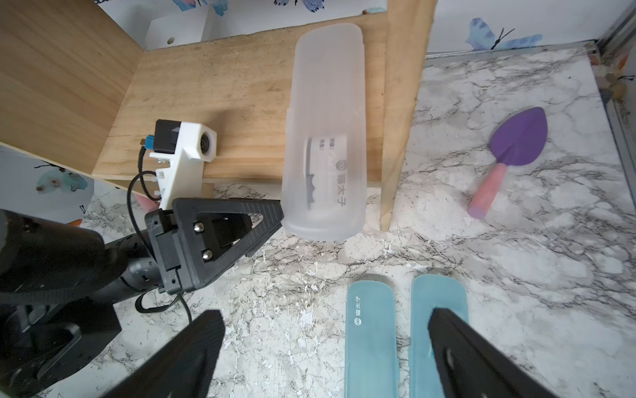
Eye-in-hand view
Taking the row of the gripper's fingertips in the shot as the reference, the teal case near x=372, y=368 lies below it.
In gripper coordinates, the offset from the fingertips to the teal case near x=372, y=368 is 7.5 cm right, 26.7 cm down and 12.6 cm forward.
